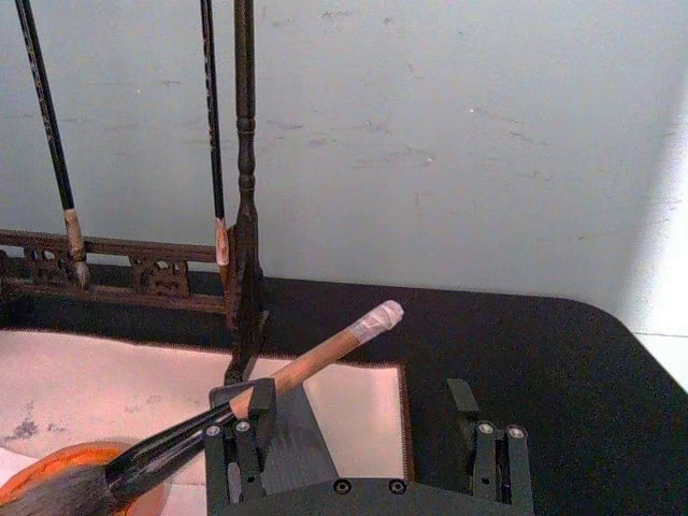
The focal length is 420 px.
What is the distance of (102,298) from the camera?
358mm

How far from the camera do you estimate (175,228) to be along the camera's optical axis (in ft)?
1.678

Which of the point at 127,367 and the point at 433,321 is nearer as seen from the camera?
the point at 127,367

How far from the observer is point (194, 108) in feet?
1.474

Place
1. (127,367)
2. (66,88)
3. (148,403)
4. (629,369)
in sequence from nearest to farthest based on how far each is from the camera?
(148,403) → (127,367) → (629,369) → (66,88)

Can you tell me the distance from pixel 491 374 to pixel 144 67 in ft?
1.501

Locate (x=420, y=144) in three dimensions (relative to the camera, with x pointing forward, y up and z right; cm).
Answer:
(44.7, 12.0, 8.4)

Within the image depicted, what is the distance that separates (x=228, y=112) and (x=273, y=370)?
0.894ft

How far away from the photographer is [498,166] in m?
0.449

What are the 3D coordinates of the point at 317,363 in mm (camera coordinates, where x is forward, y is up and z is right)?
(252, -63, -14)

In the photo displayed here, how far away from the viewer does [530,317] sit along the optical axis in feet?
1.511

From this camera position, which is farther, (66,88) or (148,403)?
(66,88)

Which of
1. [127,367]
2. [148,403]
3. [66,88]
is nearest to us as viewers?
[148,403]

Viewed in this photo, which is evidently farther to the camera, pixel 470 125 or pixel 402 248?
pixel 402 248

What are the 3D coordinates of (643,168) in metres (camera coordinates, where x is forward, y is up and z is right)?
(0.437, 0.094, 0.314)

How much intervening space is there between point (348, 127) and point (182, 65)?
0.182m

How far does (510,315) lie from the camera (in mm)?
464

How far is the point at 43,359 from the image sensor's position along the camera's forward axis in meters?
0.367

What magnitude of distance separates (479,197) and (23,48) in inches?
19.99

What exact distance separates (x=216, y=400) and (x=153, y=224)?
0.312 meters

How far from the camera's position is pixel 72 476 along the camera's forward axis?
24.5 cm

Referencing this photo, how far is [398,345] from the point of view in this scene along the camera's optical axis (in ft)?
1.344

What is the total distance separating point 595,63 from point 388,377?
1.160ft
